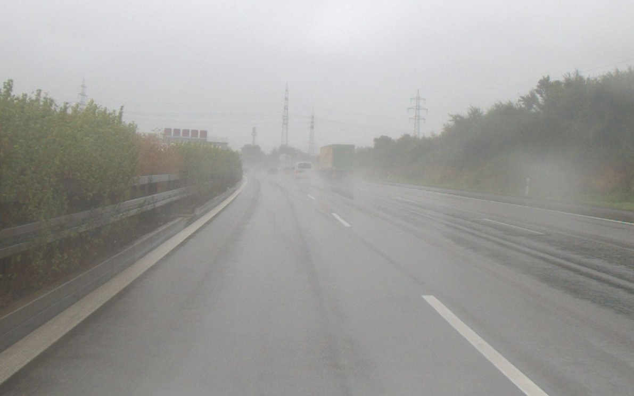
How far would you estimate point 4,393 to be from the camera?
5.85 m

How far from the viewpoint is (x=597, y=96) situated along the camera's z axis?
53.4 m

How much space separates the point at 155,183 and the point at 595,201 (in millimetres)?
22948

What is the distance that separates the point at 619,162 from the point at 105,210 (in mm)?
39020

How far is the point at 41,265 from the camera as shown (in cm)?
979

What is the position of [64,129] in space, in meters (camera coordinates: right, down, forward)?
(-3.44, -0.88, 11.64)

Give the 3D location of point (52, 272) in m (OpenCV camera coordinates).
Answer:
(-3.16, 0.84, 10.30)

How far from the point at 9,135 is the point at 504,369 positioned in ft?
19.1

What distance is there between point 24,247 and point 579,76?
52949 millimetres

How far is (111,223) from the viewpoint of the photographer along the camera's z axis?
14.8 m

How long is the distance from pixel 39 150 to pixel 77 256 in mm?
1860

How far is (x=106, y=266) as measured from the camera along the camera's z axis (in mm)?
11821

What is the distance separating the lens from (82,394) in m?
5.70

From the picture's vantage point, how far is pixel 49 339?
751 cm

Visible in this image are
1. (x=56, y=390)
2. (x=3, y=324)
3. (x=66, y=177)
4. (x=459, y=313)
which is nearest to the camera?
(x=56, y=390)

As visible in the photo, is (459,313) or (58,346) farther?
(459,313)

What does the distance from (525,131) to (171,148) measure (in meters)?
48.5

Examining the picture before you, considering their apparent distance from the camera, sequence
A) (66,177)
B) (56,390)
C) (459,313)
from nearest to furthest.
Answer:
(56,390) < (459,313) < (66,177)

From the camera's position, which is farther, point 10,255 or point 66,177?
point 66,177

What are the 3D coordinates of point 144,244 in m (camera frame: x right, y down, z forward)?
(-3.03, 0.77, 15.11)

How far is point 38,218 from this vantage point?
10.3m

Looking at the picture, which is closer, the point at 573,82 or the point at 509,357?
the point at 509,357

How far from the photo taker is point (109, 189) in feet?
45.1
